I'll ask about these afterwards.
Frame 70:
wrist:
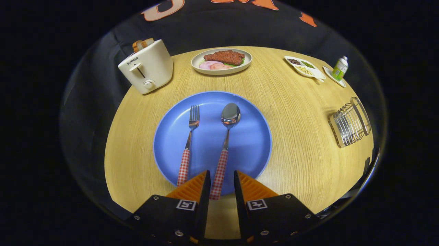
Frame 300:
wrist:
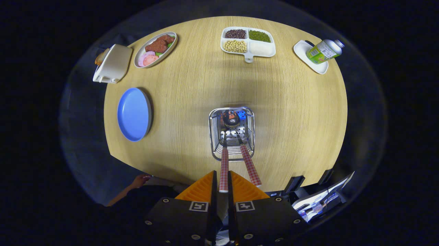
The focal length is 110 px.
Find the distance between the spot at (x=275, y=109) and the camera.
0.266 meters
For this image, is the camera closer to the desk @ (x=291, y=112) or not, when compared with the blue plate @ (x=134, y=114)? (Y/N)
Y
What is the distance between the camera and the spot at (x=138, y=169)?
0.386 meters
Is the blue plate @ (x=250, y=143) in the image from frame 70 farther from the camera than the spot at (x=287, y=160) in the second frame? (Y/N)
N
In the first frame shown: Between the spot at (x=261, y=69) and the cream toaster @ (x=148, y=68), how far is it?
0.336 meters
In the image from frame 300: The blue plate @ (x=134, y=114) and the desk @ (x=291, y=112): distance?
0.513 meters
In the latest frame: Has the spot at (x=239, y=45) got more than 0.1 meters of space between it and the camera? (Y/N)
Y
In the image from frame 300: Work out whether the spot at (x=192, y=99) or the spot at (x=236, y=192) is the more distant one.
the spot at (x=192, y=99)
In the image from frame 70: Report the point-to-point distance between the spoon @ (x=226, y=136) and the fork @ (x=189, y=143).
0.067 meters
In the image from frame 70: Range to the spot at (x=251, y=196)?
0.081 meters
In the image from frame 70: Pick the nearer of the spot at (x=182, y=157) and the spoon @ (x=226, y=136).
the spot at (x=182, y=157)
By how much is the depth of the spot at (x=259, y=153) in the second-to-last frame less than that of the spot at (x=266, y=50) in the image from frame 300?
0.043 meters
